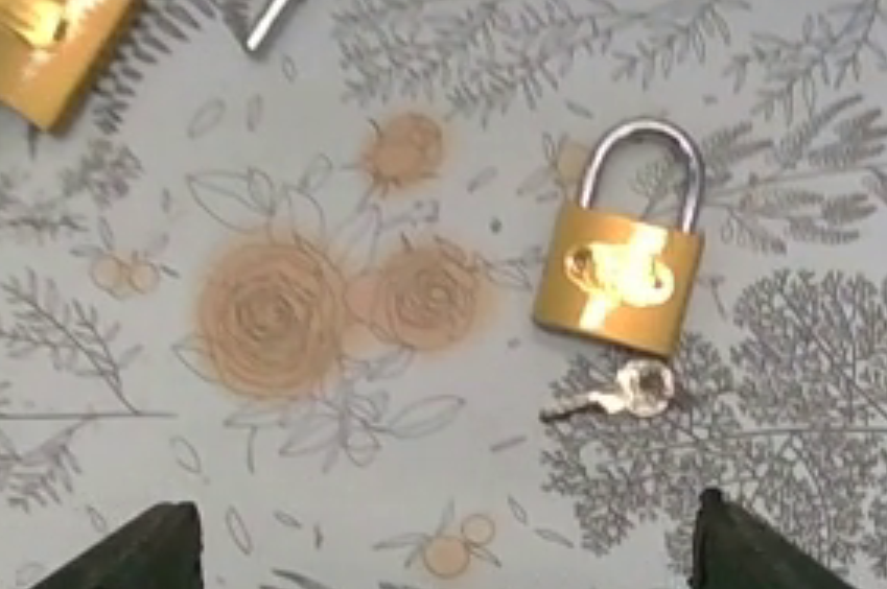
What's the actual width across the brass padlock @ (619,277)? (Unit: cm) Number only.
3.5
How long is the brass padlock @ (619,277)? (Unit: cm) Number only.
5.8
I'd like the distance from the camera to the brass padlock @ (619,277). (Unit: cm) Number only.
30.4
